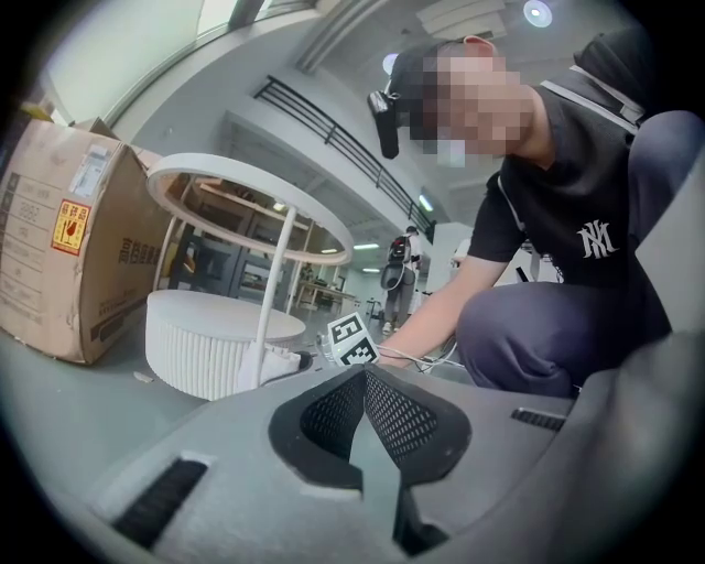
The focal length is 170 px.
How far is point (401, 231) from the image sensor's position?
4.568 metres

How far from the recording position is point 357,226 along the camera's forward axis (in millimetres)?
5312

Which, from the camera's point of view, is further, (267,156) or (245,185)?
(267,156)

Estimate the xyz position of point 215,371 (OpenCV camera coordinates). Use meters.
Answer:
(-0.268, 0.175, 0.234)

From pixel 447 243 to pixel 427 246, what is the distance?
747 millimetres

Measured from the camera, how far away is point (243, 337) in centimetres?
27.0

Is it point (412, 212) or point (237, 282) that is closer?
point (237, 282)

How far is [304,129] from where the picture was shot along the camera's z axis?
226.6 cm

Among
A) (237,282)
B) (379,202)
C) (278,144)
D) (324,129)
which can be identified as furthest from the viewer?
(379,202)

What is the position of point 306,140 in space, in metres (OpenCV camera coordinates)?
(-0.876, -2.483, 2.349)

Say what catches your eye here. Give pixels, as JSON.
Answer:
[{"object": "ring-shaped tabletop", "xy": [221, 169]}]

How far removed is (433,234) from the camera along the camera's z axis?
624.5cm

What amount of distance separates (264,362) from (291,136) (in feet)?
11.007

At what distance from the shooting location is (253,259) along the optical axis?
1.082 metres

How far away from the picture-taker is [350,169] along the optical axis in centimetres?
307.1

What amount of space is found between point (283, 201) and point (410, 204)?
5.795 meters

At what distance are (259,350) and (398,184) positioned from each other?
5.427m

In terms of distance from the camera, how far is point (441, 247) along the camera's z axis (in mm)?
5742
